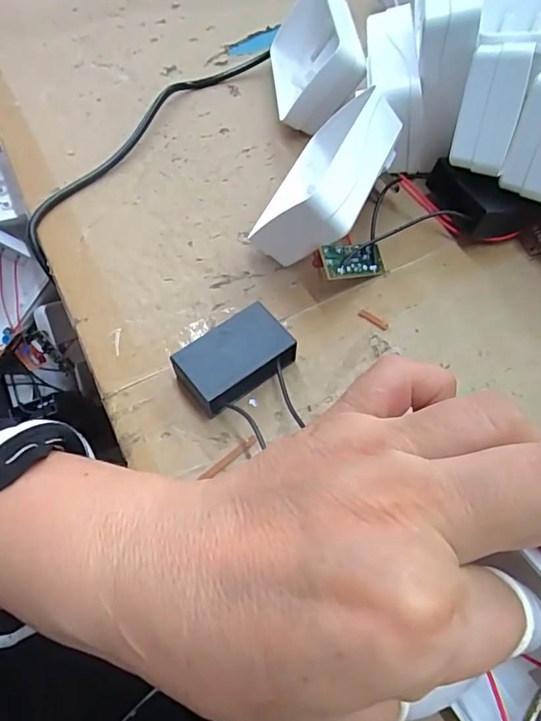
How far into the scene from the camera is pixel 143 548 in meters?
0.13

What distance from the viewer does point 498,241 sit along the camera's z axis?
0.26 m

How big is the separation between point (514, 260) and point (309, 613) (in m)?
0.22

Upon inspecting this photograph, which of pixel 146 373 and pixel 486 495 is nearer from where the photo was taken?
pixel 486 495

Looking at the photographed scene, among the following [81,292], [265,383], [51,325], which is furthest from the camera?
[51,325]

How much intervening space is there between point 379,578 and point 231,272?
0.604 ft

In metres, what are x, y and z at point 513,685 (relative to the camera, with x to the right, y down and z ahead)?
(0.079, 0.105, 0.159)

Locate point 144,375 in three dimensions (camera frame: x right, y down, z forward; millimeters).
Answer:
(-58, 7, 225)

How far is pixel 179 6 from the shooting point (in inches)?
16.05

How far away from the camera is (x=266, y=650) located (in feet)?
0.36

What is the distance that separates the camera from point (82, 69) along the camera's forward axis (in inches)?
14.18

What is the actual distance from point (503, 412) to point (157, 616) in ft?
0.33

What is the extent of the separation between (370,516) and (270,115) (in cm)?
29.4

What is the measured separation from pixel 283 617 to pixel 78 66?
39.6 centimetres

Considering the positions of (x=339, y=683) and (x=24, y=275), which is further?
(x=24, y=275)

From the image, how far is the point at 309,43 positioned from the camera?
33.9cm

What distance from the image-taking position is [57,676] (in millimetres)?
322

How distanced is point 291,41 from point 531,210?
0.21 m

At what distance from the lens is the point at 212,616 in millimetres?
116

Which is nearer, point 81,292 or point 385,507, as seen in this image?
point 385,507

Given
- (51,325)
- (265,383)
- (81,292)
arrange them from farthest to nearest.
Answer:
(51,325) → (81,292) → (265,383)

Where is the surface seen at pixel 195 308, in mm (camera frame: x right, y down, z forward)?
(-37, -26, 246)

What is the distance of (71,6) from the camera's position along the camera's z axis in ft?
1.36
